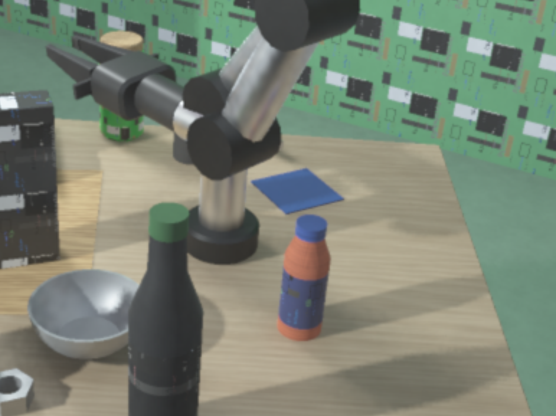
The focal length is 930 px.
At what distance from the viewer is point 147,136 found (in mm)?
1291

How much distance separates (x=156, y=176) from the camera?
3.926ft

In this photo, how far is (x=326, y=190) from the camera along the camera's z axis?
1.197m

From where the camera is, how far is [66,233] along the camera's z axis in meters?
1.063

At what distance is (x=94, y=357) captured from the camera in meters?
0.864

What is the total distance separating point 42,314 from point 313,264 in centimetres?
26.9

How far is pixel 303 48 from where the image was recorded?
0.860 metres

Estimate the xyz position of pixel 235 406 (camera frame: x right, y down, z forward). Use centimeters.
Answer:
(-3.9, 18.2, 84.9)

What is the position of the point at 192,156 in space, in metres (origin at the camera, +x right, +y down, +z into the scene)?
(-0.089, -0.054, 0.957)

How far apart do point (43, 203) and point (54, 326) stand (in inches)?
5.52

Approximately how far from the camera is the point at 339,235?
43.82 inches

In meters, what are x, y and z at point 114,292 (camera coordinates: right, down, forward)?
(-0.166, 0.086, 0.934)

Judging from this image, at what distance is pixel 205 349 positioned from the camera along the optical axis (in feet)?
2.998

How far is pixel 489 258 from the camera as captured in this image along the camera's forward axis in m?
2.822
